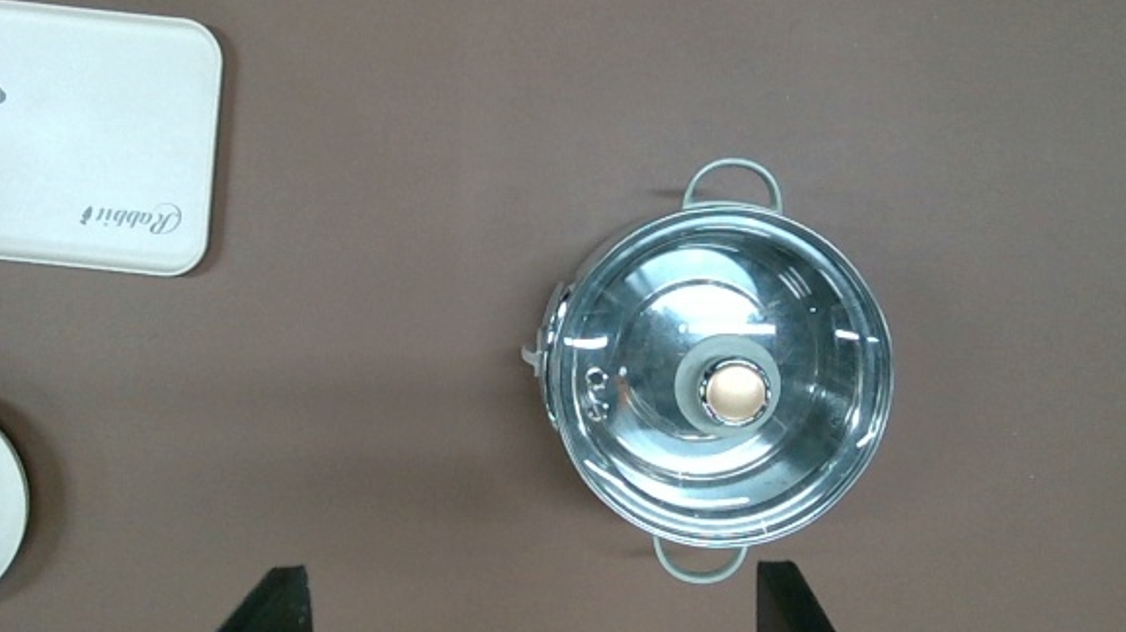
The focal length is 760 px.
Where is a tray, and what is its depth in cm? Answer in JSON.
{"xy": [73, 145], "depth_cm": 65.2}
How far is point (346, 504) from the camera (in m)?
0.67
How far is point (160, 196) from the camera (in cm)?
65.4
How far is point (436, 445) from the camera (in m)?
0.67
